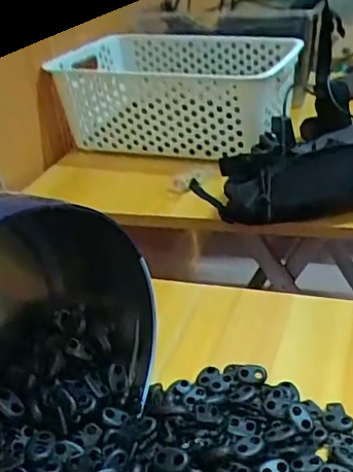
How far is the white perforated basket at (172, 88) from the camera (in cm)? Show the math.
Edges: (42, 69), (295, 75)
True size: about 36.7 cm
Apparent size = sqrt((295 - 42)^2 + (75 - 69)^2) = 253 px
Focal length: about 570 px
Depth = focal length * true size / apparent size = 570 * 36.7 / 253 = 82.7 cm
